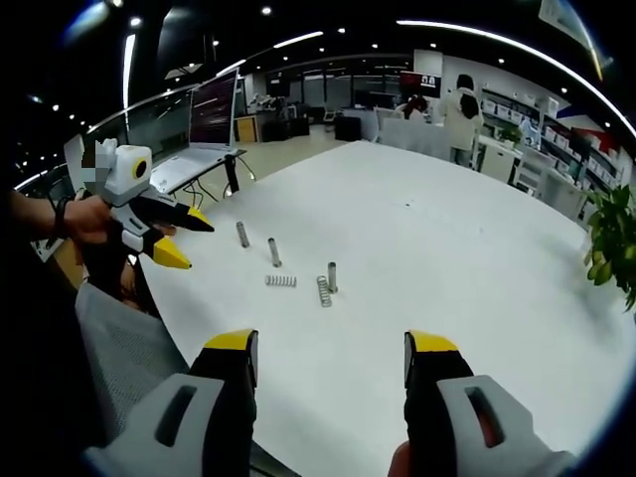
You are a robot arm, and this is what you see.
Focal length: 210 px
Depth-wise, point 238,324 or the white tabletop at 457,249: which comes first? Tell me briefly.
=> Should be point 238,324.
How far does point 270,152 lie from the point of view of this shot? Tell me briefly.
=> About 3.80 meters.
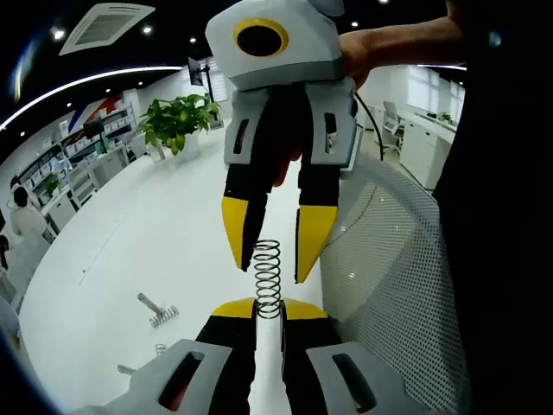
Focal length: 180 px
Depth-wise, point 371,150 or point 183,258: which comes first? Tell me briefly.
=> Should be point 183,258.
How far does point 228,271 lie from the point of view of this shot? Tell me briefly.
=> About 0.29 meters.
